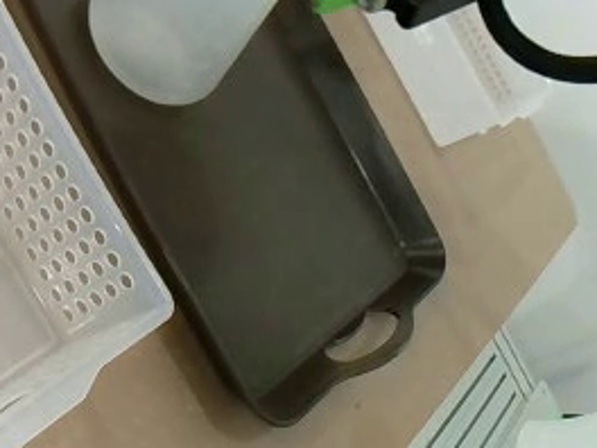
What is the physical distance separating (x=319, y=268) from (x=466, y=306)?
0.668 feet

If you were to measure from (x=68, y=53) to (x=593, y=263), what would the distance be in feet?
4.923

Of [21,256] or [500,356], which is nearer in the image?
[21,256]

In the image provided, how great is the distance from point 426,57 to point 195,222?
362 millimetres

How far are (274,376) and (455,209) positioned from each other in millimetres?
338

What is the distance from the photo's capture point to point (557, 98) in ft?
5.420

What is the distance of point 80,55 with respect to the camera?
491 mm

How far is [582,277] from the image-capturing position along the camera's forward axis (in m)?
1.765

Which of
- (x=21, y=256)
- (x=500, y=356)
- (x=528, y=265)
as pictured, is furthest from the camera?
(x=500, y=356)

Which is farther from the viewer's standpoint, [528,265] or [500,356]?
[500,356]

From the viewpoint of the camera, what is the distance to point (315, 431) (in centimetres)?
52.2

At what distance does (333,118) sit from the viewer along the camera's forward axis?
675 mm

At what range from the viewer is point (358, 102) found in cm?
66.9

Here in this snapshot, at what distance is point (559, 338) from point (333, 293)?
139.9 cm

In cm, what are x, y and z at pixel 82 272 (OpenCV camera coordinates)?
(-10.3, 2.3, 38.3)

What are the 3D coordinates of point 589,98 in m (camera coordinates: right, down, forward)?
(0.600, -0.264, 1.615)

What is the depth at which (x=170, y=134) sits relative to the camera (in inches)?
20.67

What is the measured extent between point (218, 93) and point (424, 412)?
0.940 ft

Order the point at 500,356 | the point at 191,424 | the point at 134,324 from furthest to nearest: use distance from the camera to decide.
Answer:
the point at 500,356 > the point at 191,424 > the point at 134,324

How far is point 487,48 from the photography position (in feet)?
3.063

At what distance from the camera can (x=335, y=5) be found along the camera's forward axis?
0.470 meters

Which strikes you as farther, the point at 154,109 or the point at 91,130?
the point at 154,109

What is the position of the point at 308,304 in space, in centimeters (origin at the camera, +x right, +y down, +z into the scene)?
(0.7, 5.5, 56.4)
